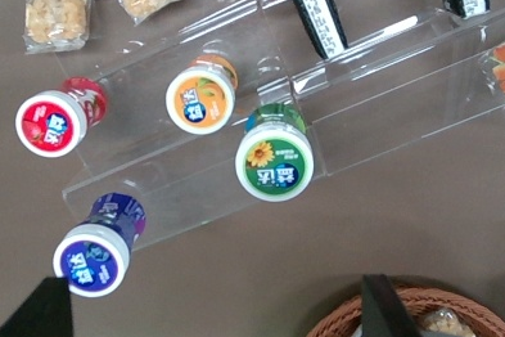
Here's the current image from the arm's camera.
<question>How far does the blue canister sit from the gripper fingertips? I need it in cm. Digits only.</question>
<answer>24.7</answer>
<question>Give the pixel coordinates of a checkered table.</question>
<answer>Checkered table not visible</answer>
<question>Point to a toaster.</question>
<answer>No toaster in view</answer>
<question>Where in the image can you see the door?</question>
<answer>Not in this picture</answer>
